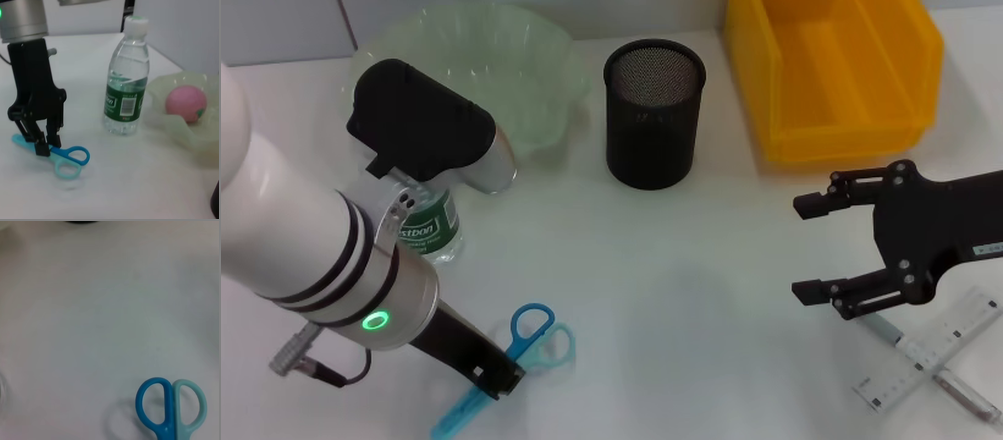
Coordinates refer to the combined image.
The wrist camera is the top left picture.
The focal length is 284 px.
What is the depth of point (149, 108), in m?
0.533
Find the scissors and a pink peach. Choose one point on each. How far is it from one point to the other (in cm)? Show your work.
Scissors: at (70, 161), depth ≈ 39.1 cm
Pink peach: at (186, 103), depth ≈ 46.0 cm
Gap across the image ≈ 20.1 cm
Depth gap = 46.0 - 39.1 = 6.9 cm
Distance = √(gap across the image² + depth gap²) = √(20.1² + 6.9²) = 21.3 cm
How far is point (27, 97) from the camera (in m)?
0.333
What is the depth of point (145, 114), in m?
0.516
